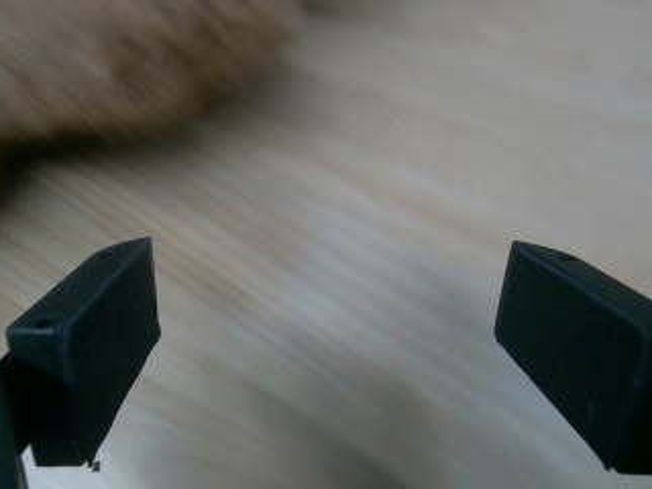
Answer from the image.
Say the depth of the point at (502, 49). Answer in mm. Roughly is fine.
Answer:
210 millimeters
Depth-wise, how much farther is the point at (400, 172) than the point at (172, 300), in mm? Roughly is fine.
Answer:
29 millimeters
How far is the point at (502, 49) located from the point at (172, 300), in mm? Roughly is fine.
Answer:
182 millimeters
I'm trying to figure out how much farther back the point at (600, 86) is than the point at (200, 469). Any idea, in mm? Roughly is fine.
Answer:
79 millimeters
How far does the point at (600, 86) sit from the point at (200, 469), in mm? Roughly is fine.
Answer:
211 millimeters
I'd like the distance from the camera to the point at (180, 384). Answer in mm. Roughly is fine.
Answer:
130 millimeters
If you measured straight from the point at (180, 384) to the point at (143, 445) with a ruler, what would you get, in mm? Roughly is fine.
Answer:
19 millimeters
